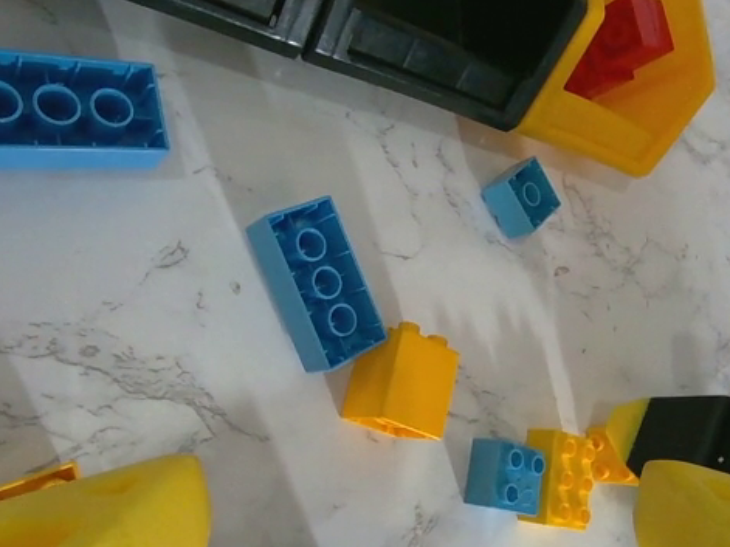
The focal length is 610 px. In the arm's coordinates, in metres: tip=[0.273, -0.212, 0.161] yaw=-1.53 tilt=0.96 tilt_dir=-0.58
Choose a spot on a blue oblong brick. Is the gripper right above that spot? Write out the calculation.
Blue oblong brick: pixel (318, 279)
Where the gripper would land: (147, 456)
Gap right in the image: about 0.056 m
Gap up in the image: about 0.070 m
Image right, in the arm's axes = (cos(yaw), sin(yaw)) = (cos(-1.53), sin(-1.53)) = (0.041, -0.999)
Image up, in the arm's axes = (-sin(yaw), cos(yaw)) = (0.999, 0.041)
Move = gap right * image right + gap up * image up = 0.056 * (0.041, -0.999) + 0.070 * (0.999, 0.041) = (0.072, -0.053) m
New position = tip + move = (0.273, -0.212) + (0.072, -0.053) = (0.345, -0.265) m
Length of the move = sqrt(0.072^2 + (-0.053)^2) = 0.089 m
Lined up (within 0.02 m)? 0.089 >= 0.02, so no
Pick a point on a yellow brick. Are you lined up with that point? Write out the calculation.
Yellow brick: pixel (400, 381)
Where the gripper would land: (147, 456)
Gap right in the image: about 0.085 m
Gap up in the image: about 0.029 m
Image right, in the arm's axes = (cos(yaw), sin(yaw)) = (cos(-1.53), sin(-1.53)) = (0.041, -0.999)
Image up, in the arm's axes = (-sin(yaw), cos(yaw)) = (0.999, 0.041)
Move = gap right * image right + gap up * image up = 0.085 * (0.041, -0.999) + 0.029 * (0.999, 0.041) = (0.032, -0.084) m
New position = tip + move = (0.273, -0.212) + (0.032, -0.084) = (0.305, -0.296) m
Length of the move = sqrt(0.032^2 + (-0.084)^2) = 0.090 m
Lined up (within 0.02 m)? 0.090 >= 0.02, so no
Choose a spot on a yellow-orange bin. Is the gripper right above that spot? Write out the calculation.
Yellow-orange bin: pixel (630, 79)
Where the gripper would land: (147, 456)
Gap right in the image: about 0.260 m
Gap up in the image: about 0.231 m
Image right, in the arm's axes = (cos(yaw), sin(yaw)) = (cos(-1.53), sin(-1.53)) = (0.041, -0.999)
Image up, in the arm's axes = (-sin(yaw), cos(yaw)) = (0.999, 0.041)
Move = gap right * image right + gap up * image up = 0.260 * (0.041, -0.999) + 0.231 * (0.999, 0.041) = (0.241, -0.250) m
New position = tip + move = (0.273, -0.212) + (0.241, -0.250) = (0.514, -0.462) m
Length of the move = sqrt(0.241^2 + (-0.250)^2) = 0.347 m
Lined up (within 0.02 m)? 0.347 >= 0.02, so no
